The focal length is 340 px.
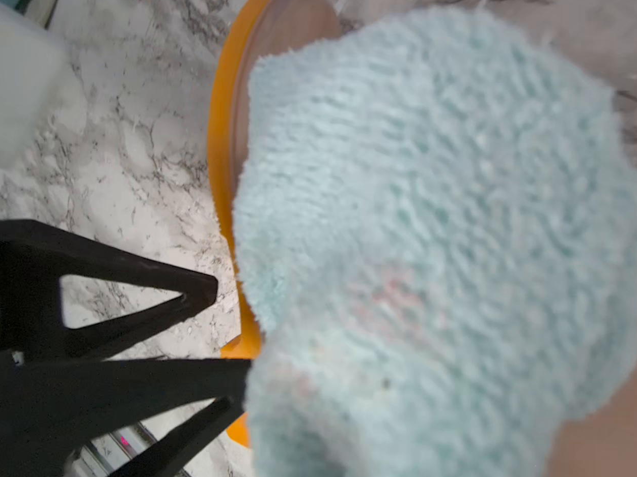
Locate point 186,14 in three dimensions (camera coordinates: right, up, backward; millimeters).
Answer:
(-103, 167, -280)

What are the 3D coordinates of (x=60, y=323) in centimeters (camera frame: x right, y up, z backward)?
(-9.3, -2.9, -13.8)

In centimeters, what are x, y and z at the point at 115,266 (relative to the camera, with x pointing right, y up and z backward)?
(-7.5, -1.0, -14.0)

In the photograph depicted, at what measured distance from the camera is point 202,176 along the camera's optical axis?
0.891ft

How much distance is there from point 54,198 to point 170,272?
280 millimetres

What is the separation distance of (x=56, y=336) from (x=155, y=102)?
21.2cm

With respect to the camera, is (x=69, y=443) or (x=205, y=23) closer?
(x=69, y=443)

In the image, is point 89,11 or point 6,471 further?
point 89,11

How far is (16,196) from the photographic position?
0.383 m

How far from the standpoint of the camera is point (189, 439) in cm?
11.4

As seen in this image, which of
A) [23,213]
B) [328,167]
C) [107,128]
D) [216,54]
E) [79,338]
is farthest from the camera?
[23,213]

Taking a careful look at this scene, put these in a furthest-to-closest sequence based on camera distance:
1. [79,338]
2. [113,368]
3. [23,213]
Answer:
[23,213] > [79,338] > [113,368]

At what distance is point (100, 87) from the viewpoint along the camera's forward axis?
32.5 cm

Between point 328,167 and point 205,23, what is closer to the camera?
point 328,167

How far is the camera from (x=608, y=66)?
0.151 m

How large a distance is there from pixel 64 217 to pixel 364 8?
0.318 metres

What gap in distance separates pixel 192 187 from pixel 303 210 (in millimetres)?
241

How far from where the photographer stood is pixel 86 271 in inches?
5.35

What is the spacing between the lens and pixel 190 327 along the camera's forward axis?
0.275 metres

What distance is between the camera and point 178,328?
0.281m

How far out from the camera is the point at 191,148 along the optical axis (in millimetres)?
277

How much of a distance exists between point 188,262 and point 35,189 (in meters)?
0.208

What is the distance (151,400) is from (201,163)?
206mm
